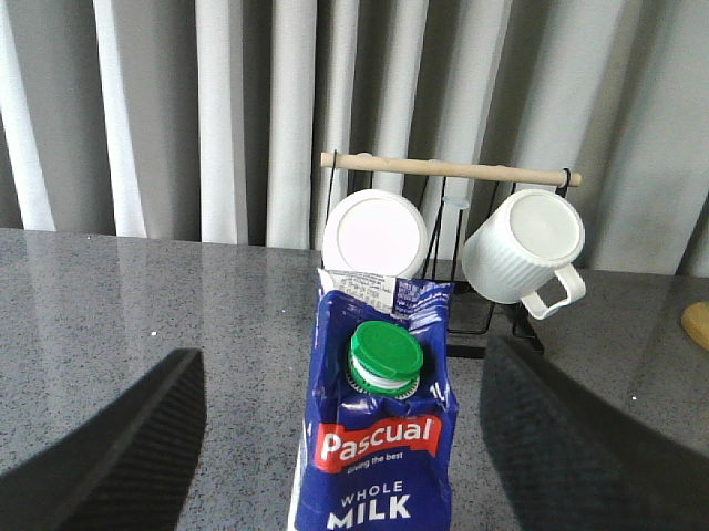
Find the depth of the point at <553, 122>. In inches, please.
24.8 in

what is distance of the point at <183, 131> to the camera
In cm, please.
66.5 cm

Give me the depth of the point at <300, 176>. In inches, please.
25.8 in

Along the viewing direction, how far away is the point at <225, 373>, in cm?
48.3 cm

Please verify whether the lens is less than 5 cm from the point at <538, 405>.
no

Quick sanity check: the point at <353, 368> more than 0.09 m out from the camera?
yes

